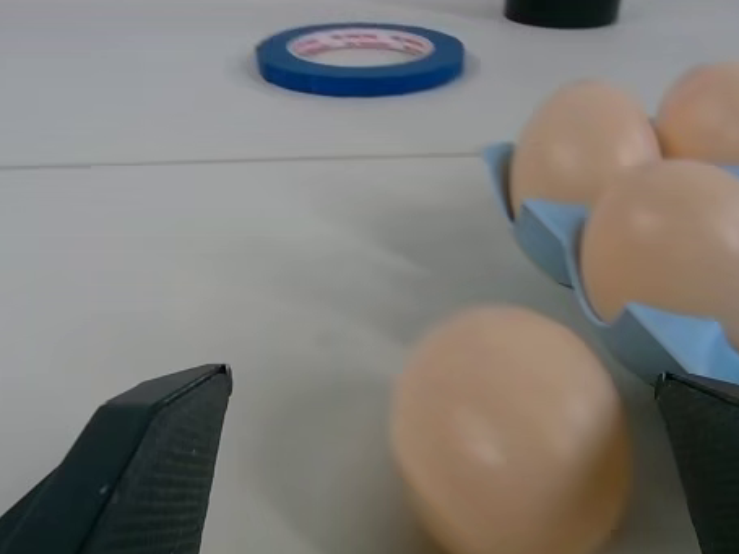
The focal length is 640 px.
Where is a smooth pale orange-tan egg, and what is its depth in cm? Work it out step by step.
Position in the image: (509, 424)
Endpoints: (410, 487), (617, 398)
Size in pixels = √((617 - 410)² + (487 - 398)²) = 225 px
Real size ≈ 3.7 cm
Depth = focal length · real size / size in pixels = 640 · 3.7 / 225 = 10.5 cm
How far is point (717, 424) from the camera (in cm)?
8.6
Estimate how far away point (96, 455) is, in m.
0.069
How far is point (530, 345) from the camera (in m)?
0.107
